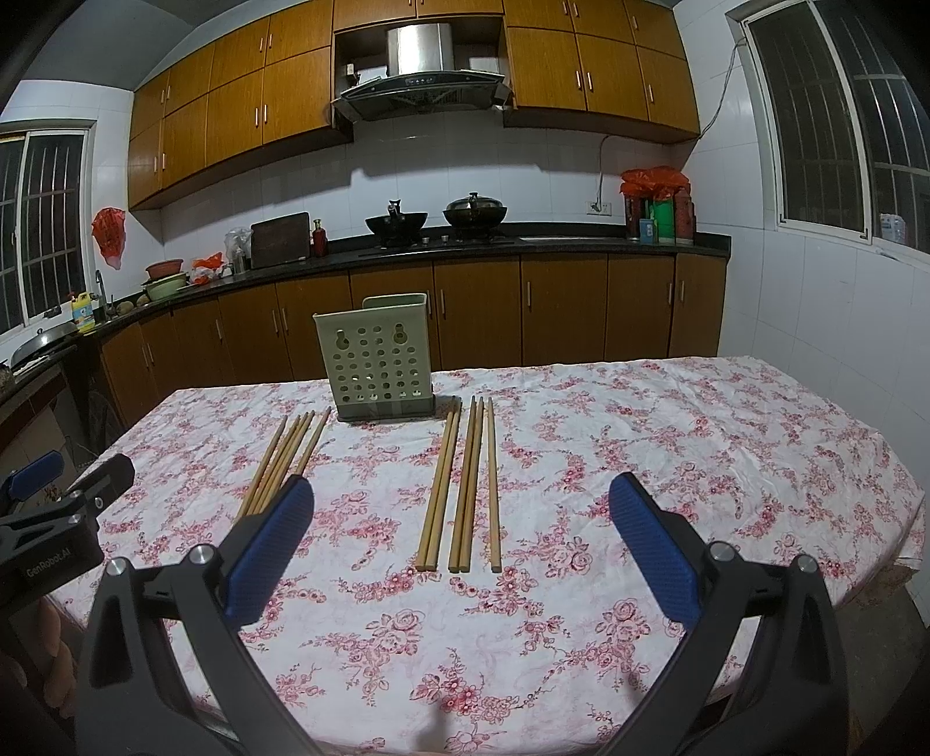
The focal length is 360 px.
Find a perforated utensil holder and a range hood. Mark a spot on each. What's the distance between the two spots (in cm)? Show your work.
Perforated utensil holder: pixel (376, 348), depth ≈ 40.2 cm
Range hood: pixel (424, 82), depth ≈ 122.6 cm
Offset in the image plane ≈ 133.9 cm
Depth offset = 122.6 − 40.2 = 82.4 cm
Straight-line distance = √(offset in the image plane² + depth offset²) = √(133.9² + 82.4²) = 157.2 cm
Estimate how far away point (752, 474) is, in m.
0.268
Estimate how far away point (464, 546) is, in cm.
25.1
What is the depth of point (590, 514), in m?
0.268
